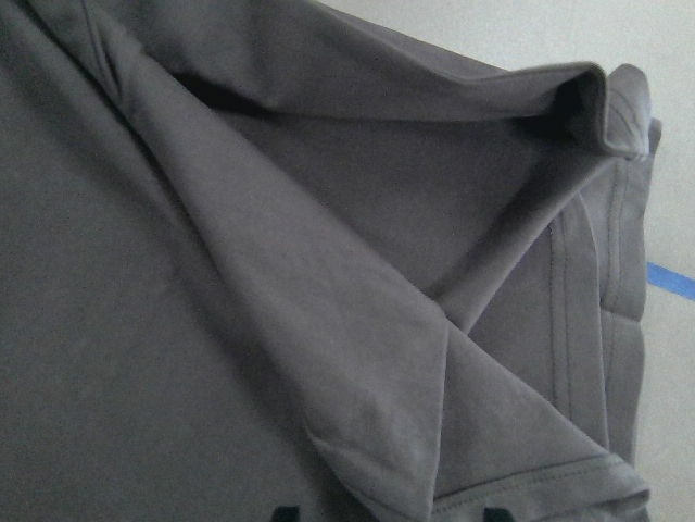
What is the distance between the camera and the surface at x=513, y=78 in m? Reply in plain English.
Close to 0.195 m.

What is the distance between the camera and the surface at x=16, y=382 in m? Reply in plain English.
Close to 0.166 m.

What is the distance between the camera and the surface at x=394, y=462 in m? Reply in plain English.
Close to 0.168 m.

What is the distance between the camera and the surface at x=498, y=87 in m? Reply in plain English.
Close to 0.198 m.

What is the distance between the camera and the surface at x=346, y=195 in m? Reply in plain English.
Close to 0.207 m.

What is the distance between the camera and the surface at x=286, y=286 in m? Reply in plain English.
Close to 0.181 m.

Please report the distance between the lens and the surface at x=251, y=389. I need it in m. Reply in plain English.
Estimated at 0.180 m.

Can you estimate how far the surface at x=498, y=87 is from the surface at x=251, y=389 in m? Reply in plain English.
Roughly 0.149 m in a straight line.

